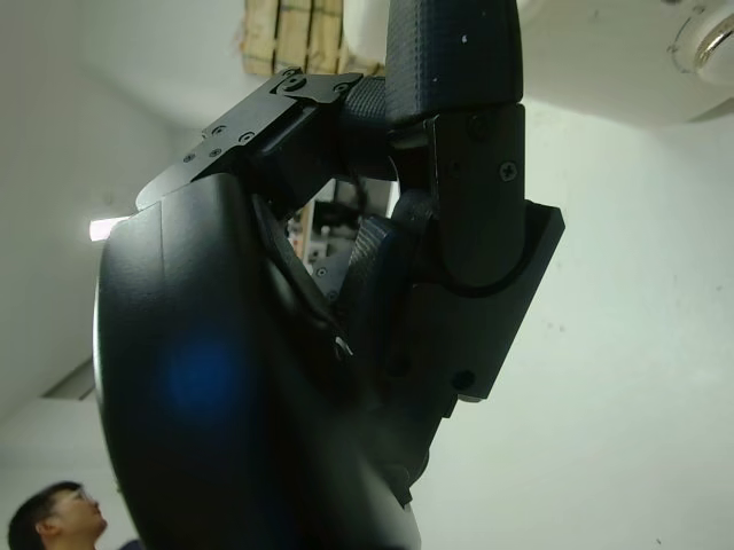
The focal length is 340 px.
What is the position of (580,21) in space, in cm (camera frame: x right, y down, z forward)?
(7.8, -8.6, 11.8)

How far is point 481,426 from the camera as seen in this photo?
12.55 inches

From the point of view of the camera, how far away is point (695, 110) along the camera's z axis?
0.502 feet

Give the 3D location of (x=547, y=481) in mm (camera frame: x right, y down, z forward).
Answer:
(133, 152, 237)

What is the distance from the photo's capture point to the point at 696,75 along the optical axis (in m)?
0.12

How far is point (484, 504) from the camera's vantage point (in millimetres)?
300

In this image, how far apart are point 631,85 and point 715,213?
75 millimetres

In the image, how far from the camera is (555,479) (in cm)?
23.1

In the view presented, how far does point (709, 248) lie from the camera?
0.517ft

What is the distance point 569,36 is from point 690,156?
0.10 meters

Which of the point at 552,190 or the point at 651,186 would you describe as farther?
the point at 552,190

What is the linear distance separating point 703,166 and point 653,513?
0.579 feet

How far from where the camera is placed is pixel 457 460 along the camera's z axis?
35.2cm

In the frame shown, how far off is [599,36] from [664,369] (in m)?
0.16

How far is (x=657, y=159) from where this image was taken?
18.5 cm

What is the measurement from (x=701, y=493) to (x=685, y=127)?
178mm

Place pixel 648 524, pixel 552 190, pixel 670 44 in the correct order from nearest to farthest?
pixel 670 44
pixel 648 524
pixel 552 190

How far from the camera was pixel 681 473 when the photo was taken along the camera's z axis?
0.518 feet

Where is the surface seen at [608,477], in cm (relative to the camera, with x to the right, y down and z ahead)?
(14.5, 12.3, 19.5)

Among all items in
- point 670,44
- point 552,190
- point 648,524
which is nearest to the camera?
point 670,44

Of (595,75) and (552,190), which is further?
(552,190)

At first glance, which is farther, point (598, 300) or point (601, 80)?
point (598, 300)

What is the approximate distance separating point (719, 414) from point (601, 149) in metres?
0.16
